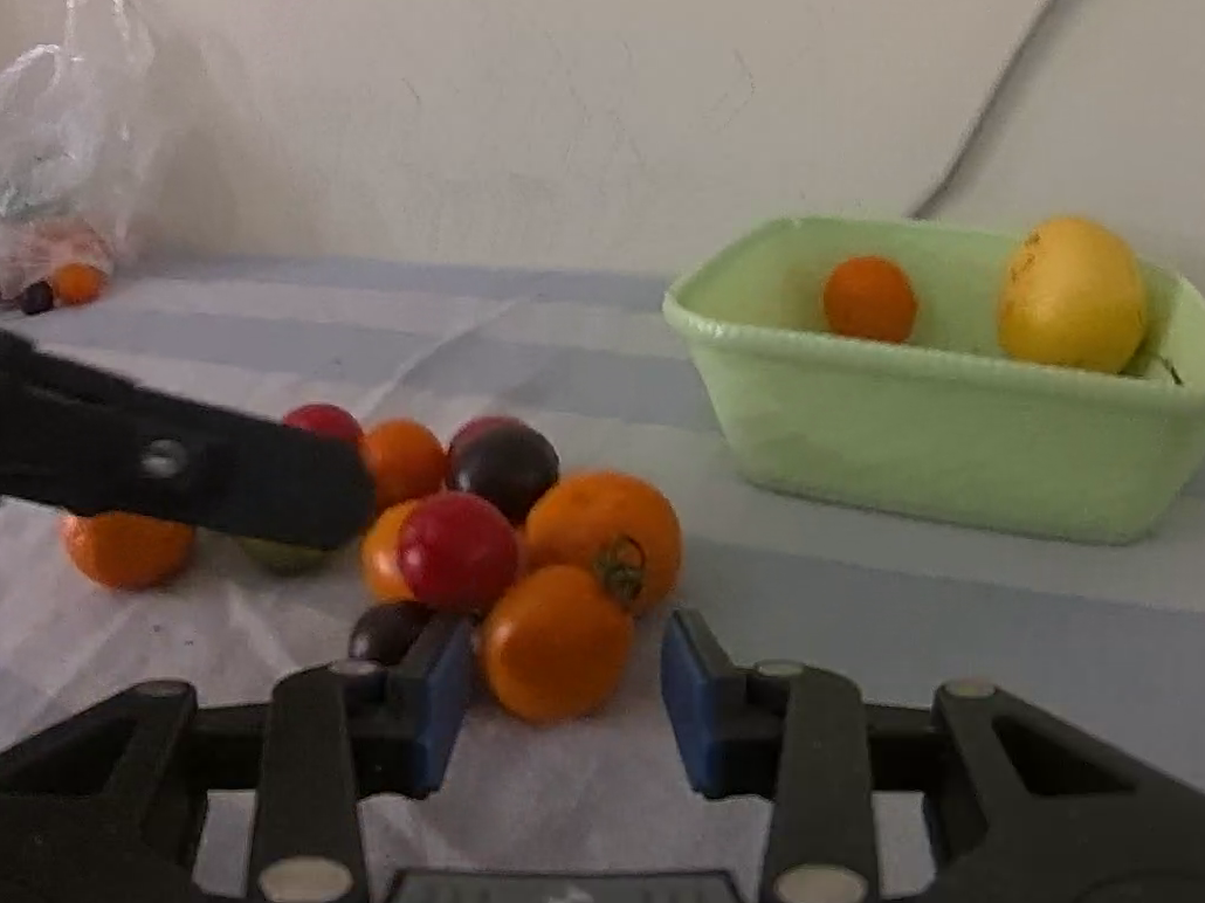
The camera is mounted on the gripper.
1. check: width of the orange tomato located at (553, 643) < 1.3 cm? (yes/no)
No
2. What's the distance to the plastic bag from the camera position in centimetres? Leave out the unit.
50.0
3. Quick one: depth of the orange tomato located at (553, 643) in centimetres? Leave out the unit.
16.8
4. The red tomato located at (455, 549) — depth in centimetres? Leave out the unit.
17.9
